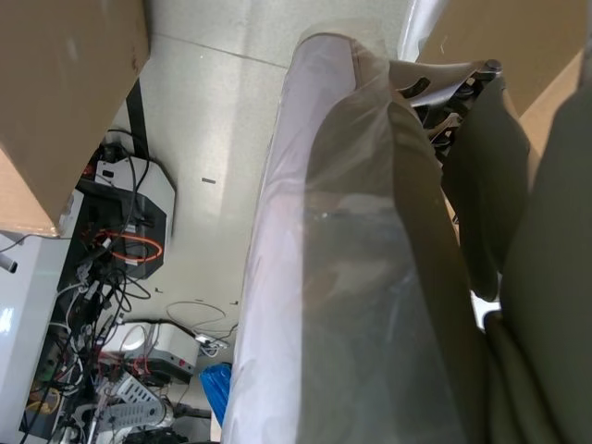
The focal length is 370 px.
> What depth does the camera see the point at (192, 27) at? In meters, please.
0.701 m.
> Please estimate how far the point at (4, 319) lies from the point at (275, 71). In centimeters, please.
72.8 cm.
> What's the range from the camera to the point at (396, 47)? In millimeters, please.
661 mm.
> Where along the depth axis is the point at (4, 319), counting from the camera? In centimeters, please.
70.0 cm.
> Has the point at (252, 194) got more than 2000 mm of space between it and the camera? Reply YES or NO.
NO.
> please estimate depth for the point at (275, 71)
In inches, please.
29.9 in.
